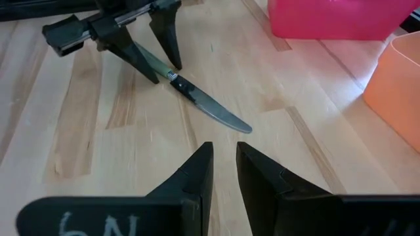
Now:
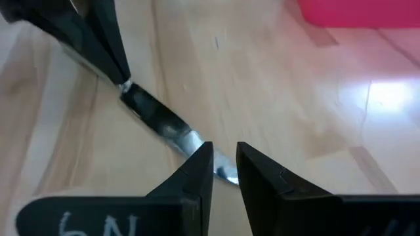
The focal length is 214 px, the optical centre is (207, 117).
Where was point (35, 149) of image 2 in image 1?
[102, 107]
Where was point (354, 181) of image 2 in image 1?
[285, 123]
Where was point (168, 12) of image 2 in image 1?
[180, 27]
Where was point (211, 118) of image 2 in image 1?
[206, 91]
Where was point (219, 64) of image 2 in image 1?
[212, 61]
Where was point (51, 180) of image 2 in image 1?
[114, 122]
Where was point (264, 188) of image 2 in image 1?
on the gripper
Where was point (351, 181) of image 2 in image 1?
[283, 123]
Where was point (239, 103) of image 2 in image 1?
[223, 84]
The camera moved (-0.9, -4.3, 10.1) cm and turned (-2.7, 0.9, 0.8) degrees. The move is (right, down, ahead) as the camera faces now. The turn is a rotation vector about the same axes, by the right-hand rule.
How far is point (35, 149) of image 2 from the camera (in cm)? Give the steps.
In image 1: (102, 107)
Lens distortion: small
With the camera's turn undone = (102, 107) rotated by (2.7, -0.9, -0.8) degrees = (97, 98)
Shift in x = 97 - 35 = 62 px
Pixels from centre = 97 - 207 = -110 px
Depth = (focal length * move right - pixels from centre * move ahead) / shift = (214 * (-0.9) - (-110) * 10.1) / 62 = (-192.6 - (-1111)) / 62 = 918.4 / 62 = 14.8 cm
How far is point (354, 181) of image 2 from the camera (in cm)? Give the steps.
In image 1: (285, 123)
Lens distortion: small
With the camera's turn undone = (285, 123) rotated by (2.7, -0.9, -0.8) degrees = (281, 112)
Shift in x = 281 - 354 = -73 px
Pixels from centre = 281 - 207 = 74 px
Depth = (focal length * move right - pixels from centre * move ahead) / shift = (214 * (-0.9) - 74 * 10.1) / (-73) = (-192.6 - 747.4) / (-73) = -940 / (-73) = 12.9 cm
